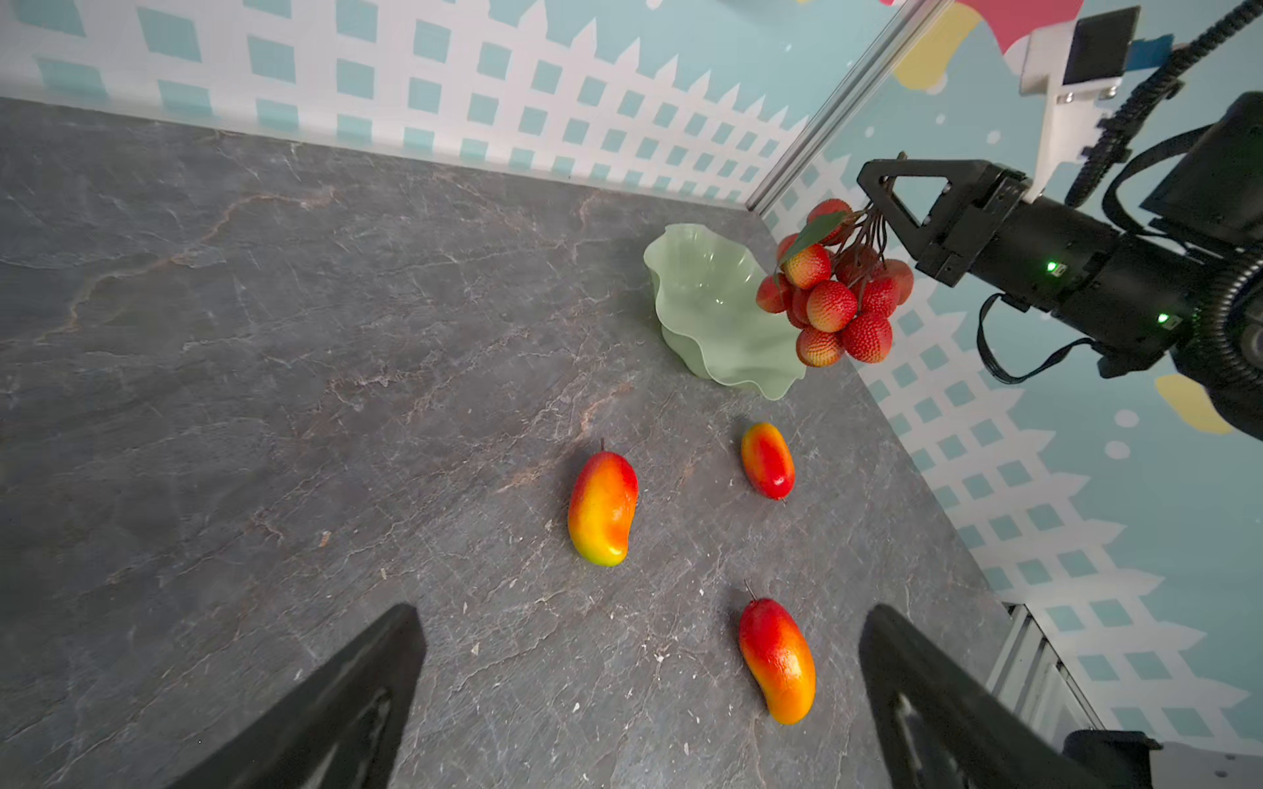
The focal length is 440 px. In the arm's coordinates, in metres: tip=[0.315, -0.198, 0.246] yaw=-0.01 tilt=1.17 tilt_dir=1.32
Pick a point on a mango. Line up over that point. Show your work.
Mango: pixel (607, 488)
Going straight down, the gripper lands at: (440, 704)
Error right in the picture ≈ 0.081 m
Error up in the picture ≈ 0.123 m
Picture right, in the arm's axes = (cos(yaw), sin(yaw)) = (cos(-0.01), sin(-0.01)) = (1.000, -0.010)
Picture up, in the arm's axes = (-sin(yaw), cos(yaw)) = (0.010, 1.000)
Move = error right · picture right + error up · picture up = 0.081 · (1.000, -0.010) + 0.123 · (0.010, 1.000) = (0.082, 0.122) m
New position = tip + move = (0.315, -0.198) + (0.082, 0.122) = (0.397, -0.076) m
Distance to move = √(0.082² + 0.122²) = 0.147 m
Lined up before moving (within 0.02 m)? 0.147 ≥ 0.02, so no
